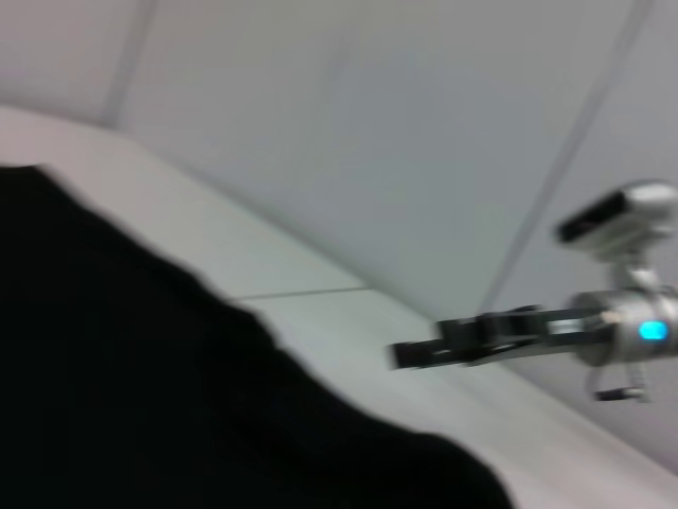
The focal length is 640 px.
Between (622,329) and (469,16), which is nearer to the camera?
(622,329)

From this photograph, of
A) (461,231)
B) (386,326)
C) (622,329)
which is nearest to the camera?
(622,329)

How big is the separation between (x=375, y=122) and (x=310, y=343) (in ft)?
1.550

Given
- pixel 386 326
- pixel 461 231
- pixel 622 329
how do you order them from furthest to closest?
pixel 461 231
pixel 386 326
pixel 622 329

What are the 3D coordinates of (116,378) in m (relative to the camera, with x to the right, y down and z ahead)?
(-0.139, 0.078, 0.419)

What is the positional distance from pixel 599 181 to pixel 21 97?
852mm

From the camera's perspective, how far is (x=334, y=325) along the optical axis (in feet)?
2.286

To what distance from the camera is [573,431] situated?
2.441 ft

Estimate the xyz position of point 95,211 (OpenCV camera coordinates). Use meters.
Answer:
(-0.245, -0.048, 0.676)

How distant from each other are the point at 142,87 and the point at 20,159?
0.519m

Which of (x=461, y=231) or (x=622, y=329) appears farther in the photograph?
(x=461, y=231)

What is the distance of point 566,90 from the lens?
85.5 cm

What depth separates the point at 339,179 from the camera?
1.024m

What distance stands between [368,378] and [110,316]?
24.4cm

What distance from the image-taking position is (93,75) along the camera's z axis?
3.568 feet

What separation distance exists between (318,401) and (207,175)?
673mm

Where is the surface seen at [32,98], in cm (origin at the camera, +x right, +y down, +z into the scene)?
(-46.9, -25.0, 102.0)

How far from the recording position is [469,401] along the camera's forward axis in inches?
26.59

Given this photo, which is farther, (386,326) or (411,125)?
(411,125)

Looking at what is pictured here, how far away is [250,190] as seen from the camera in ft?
3.622

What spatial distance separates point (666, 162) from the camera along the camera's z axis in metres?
0.803

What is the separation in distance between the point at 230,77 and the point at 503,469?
0.798m

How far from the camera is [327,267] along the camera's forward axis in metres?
0.884
